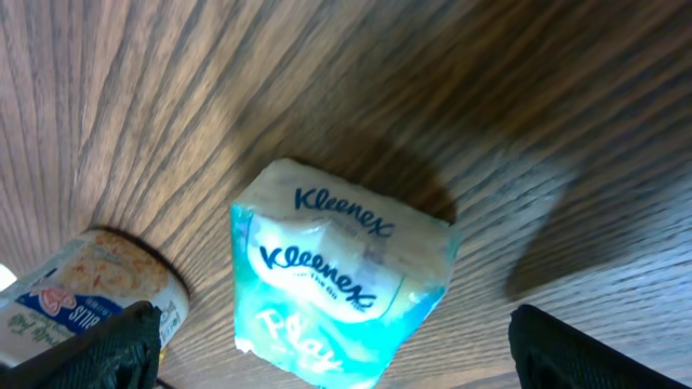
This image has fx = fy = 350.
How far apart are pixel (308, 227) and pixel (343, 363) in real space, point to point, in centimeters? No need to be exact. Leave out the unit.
4
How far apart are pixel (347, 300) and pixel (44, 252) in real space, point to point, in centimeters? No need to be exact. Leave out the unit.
23
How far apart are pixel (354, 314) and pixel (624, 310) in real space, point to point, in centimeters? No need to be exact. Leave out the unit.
7
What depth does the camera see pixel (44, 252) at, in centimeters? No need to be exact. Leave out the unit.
21
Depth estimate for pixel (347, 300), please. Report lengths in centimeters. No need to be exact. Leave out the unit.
8
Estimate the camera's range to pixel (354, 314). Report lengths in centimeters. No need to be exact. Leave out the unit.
8
